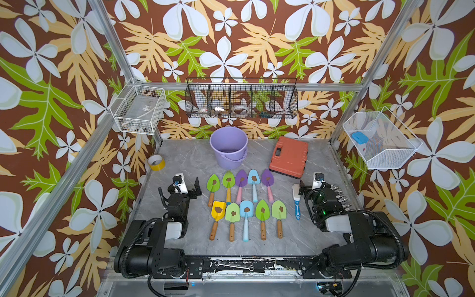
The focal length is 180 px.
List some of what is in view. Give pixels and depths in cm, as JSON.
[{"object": "blue object in basket", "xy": [359, 137], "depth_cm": 87.4}, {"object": "red plastic tool case", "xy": [289, 157], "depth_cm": 105.9}, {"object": "green square trowel", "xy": [279, 210], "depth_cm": 91.8}, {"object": "black wire basket", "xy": [270, 98], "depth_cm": 98.1}, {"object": "green pointed trowel wooden handle", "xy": [262, 211], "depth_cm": 91.2}, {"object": "purple plastic bucket", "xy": [231, 151], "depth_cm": 94.0}]
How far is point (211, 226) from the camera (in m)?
0.870
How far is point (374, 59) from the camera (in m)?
0.851
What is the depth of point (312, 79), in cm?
92.2
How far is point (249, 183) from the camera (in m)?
1.016
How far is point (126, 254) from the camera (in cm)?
42.1
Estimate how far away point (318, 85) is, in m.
0.947
